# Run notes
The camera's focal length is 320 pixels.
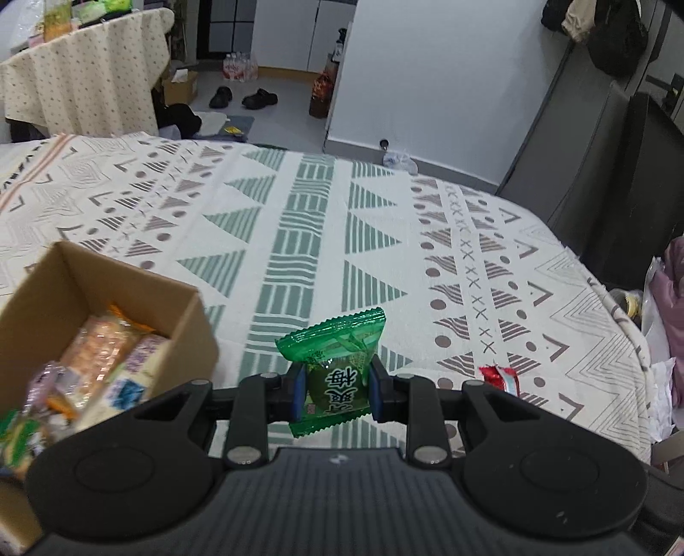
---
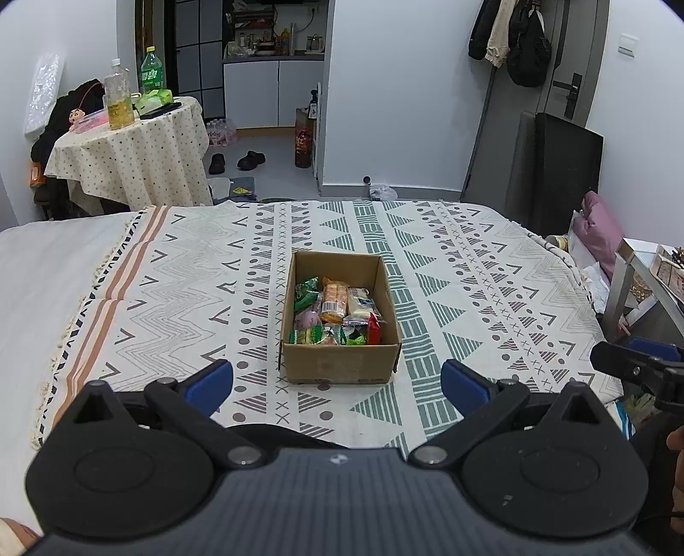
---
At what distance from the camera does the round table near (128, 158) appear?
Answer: around 74.5 centimetres
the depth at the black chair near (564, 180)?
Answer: around 80.4 centimetres
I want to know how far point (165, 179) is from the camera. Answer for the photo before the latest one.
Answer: around 42.0 centimetres
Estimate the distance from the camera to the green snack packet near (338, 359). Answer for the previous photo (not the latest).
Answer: around 13.2 centimetres
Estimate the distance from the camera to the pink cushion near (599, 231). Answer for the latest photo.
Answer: around 65.9 centimetres
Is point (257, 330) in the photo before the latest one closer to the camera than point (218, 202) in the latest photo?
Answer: yes
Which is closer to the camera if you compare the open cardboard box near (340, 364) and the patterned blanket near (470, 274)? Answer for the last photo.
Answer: the open cardboard box
